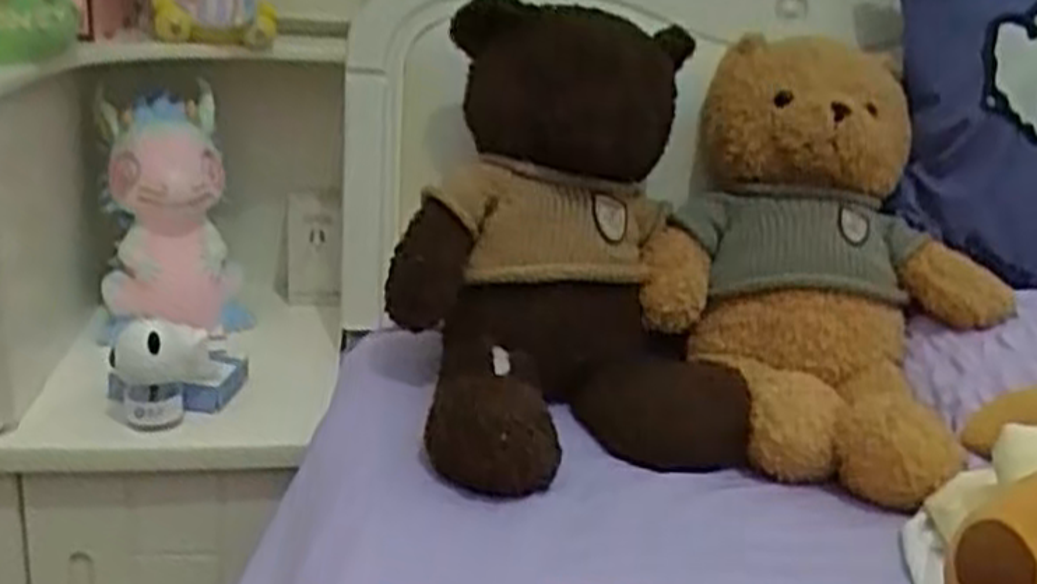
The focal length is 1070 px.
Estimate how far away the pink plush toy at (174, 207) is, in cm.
101.8
